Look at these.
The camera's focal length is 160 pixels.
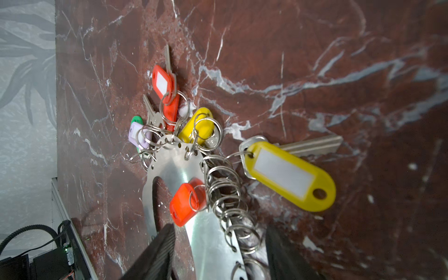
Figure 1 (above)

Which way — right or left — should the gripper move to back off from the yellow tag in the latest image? Left
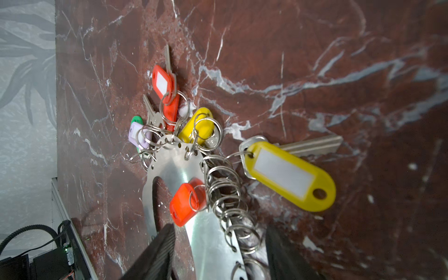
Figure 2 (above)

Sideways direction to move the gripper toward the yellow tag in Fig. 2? Right
